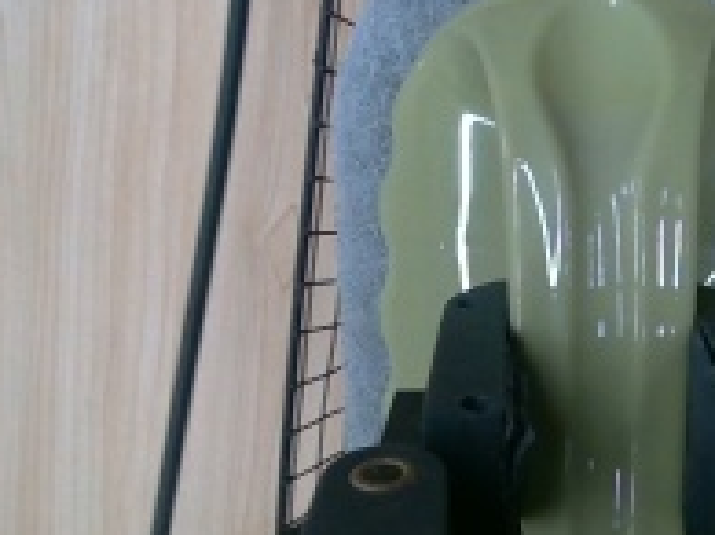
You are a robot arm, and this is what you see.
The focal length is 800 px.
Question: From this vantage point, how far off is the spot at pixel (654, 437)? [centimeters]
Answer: About 8.5 cm from the camera.

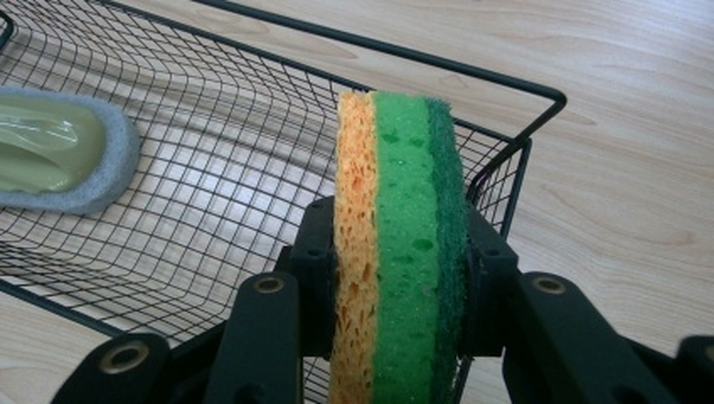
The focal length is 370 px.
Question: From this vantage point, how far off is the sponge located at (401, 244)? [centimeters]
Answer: About 7.5 cm from the camera.

